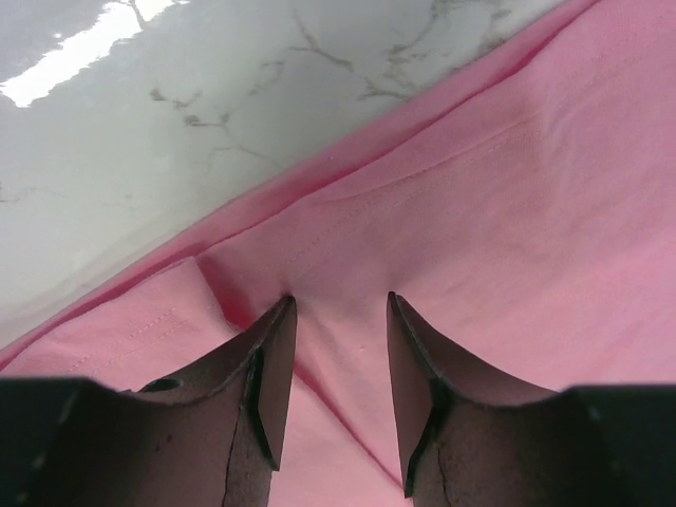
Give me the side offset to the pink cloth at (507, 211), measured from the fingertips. right by 59 mm
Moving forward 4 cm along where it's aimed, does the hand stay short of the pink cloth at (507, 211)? no
